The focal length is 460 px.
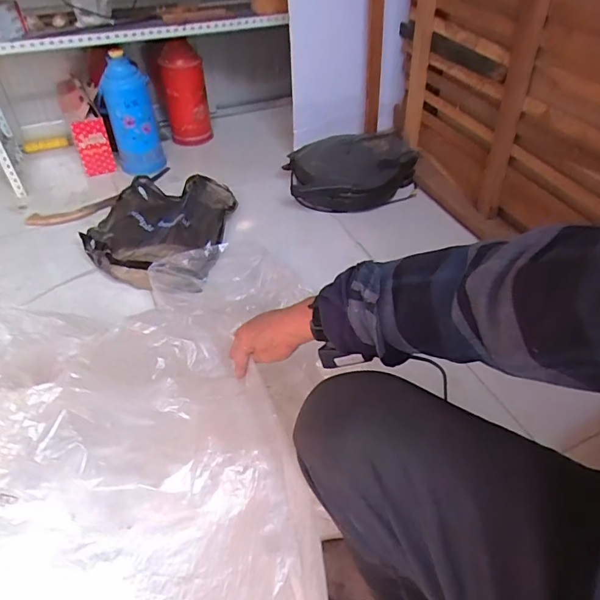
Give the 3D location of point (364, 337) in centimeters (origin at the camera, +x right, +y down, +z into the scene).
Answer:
(6.8, 4.0, 49.1)

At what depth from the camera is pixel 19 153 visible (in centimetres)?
154.0

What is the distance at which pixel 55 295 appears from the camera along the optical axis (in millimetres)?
1144

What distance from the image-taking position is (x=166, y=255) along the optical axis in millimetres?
1130

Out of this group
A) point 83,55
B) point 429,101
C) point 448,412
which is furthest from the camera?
point 83,55

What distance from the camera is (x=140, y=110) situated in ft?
4.41

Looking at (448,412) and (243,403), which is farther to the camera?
(243,403)

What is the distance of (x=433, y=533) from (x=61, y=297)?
1.05 m

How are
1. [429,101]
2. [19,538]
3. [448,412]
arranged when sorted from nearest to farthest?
1. [448,412]
2. [19,538]
3. [429,101]

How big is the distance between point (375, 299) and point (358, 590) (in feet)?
1.56

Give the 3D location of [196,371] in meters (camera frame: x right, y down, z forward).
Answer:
(-0.156, 0.107, 0.702)

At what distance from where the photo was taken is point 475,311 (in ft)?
1.21

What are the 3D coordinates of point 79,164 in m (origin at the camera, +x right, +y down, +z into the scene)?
(-0.740, -0.455, 1.558)

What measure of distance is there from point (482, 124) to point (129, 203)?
1000 millimetres

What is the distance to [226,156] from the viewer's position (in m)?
1.59

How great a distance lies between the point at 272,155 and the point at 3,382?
3.681 ft

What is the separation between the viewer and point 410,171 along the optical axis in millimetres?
1498

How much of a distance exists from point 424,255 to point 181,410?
0.39 m

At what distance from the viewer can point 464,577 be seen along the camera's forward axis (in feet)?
1.22

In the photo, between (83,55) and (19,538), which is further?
(83,55)

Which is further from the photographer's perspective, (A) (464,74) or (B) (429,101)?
(B) (429,101)

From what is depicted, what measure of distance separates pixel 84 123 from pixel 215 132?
418 mm

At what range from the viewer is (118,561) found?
561mm
